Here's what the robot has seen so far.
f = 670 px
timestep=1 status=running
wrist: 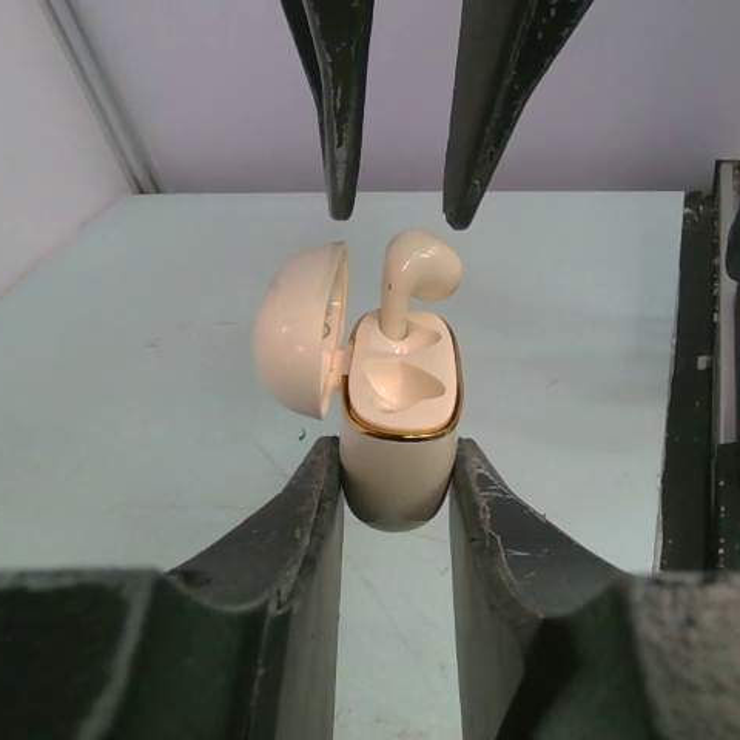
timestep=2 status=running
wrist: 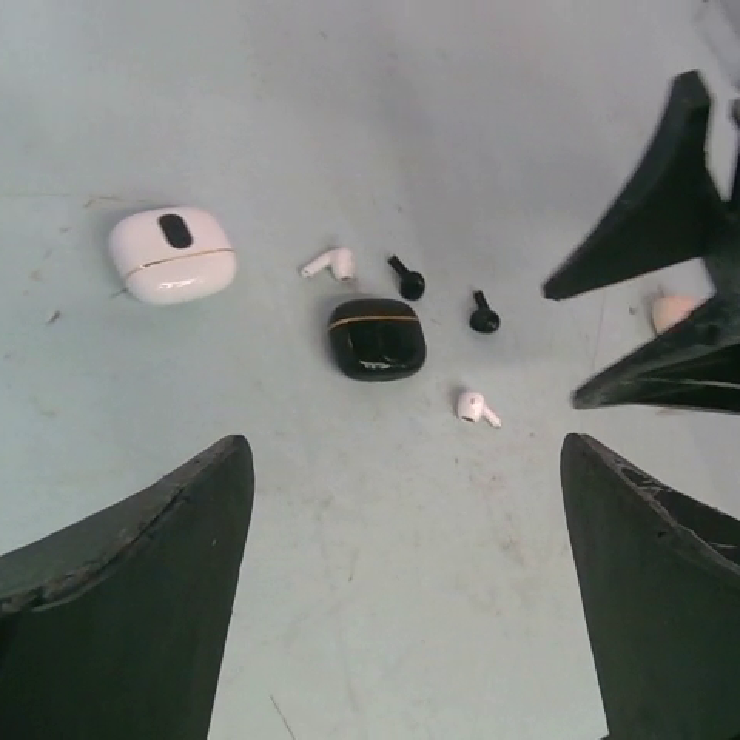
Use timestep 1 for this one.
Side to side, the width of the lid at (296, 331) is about 16 millimeters.
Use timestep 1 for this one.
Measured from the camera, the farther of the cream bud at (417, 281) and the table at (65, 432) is the table.
